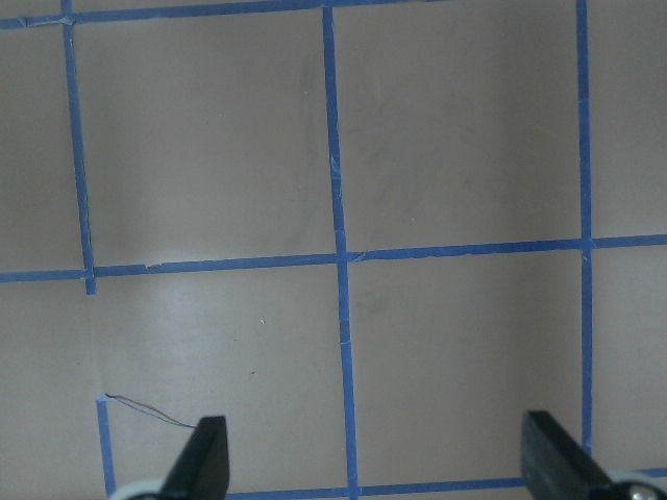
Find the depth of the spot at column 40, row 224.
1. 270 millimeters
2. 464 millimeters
2
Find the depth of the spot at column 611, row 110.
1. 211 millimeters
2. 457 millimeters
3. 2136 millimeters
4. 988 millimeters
2
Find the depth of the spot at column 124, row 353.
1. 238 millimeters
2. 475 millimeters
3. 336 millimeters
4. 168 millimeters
2
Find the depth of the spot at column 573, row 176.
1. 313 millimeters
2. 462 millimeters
2
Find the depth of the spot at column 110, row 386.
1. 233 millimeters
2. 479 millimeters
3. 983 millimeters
2
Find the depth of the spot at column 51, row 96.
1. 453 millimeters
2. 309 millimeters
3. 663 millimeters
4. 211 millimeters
1
